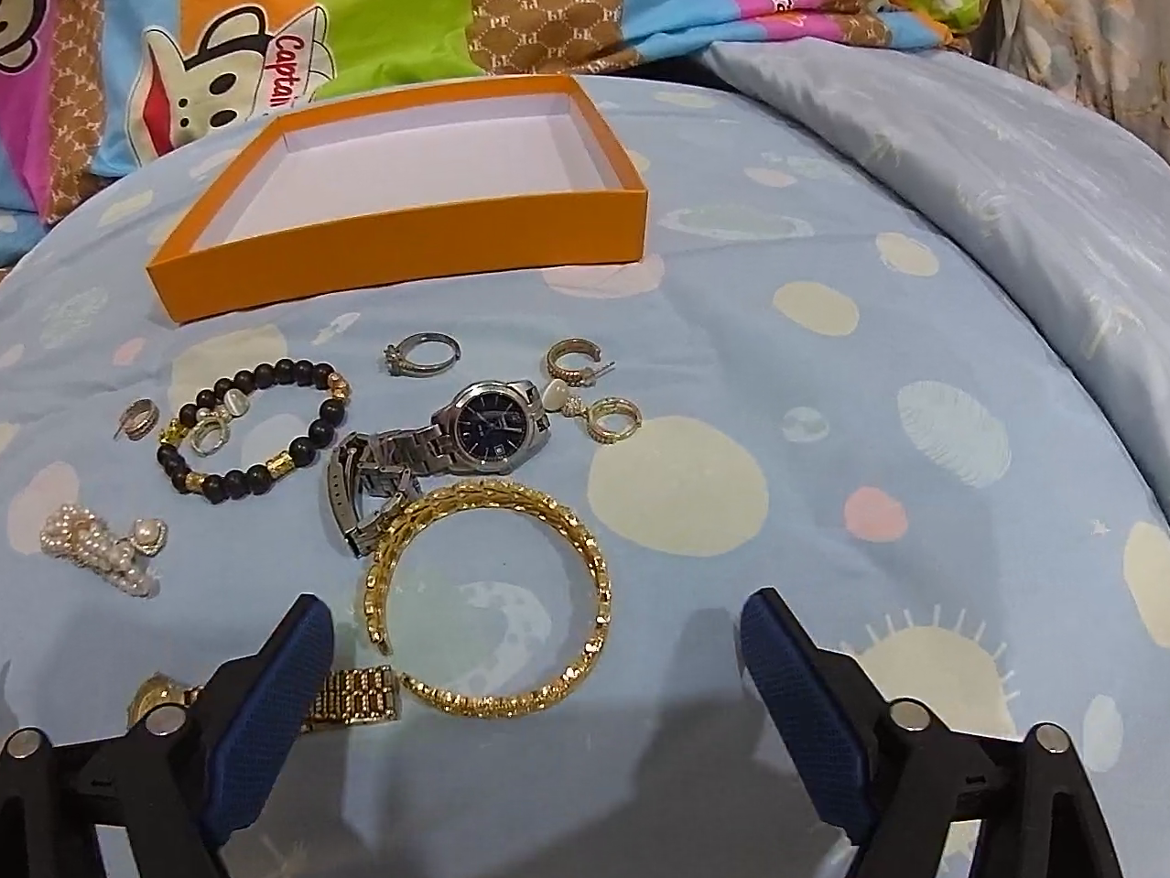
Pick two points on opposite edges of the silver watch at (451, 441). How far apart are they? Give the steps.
True size ≈ 6.3 cm
Opposite edges: (332, 509), (538, 392)
Apparent size = √((538 - 332)² + (509 - 392)²) = 237 px
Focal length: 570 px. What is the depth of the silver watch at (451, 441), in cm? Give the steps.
Distance from the camera = focal length · true size / apparent size = 570 · 6.3 / 237 = 15.2 cm
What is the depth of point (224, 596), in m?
0.133
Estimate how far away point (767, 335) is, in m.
0.185
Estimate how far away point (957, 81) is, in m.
0.414
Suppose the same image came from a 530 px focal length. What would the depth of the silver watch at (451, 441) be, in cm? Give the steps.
Distance from the camera = focal length · true size / apparent size = 530 · 6.3 / 237 = 14.1 cm
